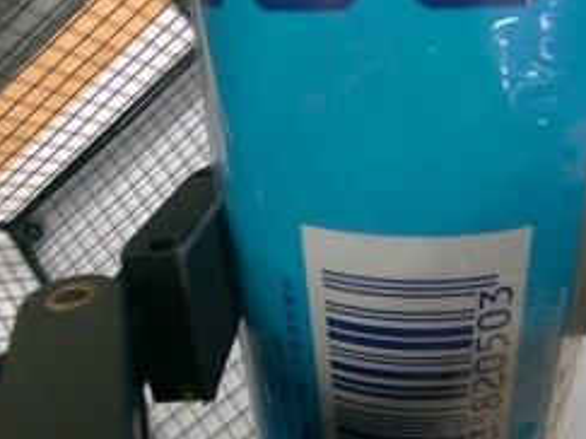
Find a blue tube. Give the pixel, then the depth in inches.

[406, 162], 2.3 in

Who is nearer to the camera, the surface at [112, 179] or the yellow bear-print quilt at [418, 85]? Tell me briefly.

No yellow bear-print quilt in view, so I can't say.

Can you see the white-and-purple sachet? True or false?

false

